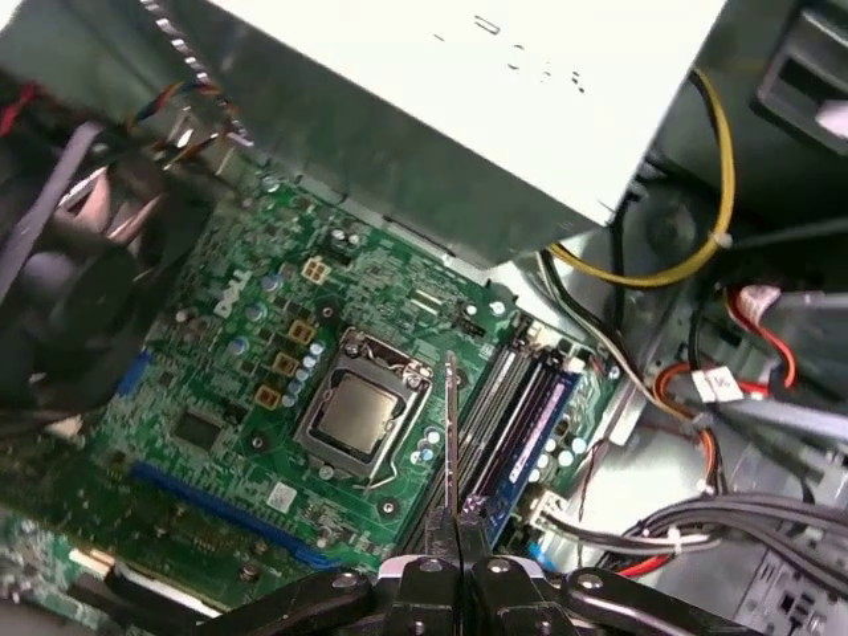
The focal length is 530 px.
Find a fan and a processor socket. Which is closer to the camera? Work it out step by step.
Fan: at (101, 228), depth: about 15.8 cm
Processor socket: at (372, 394), depth: about 26.7 cm
Compare the depths: 15.8 < 26.7
Closer to the camera: fan
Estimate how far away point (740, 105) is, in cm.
20.6
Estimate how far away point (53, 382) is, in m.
0.174
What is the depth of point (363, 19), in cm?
12.8
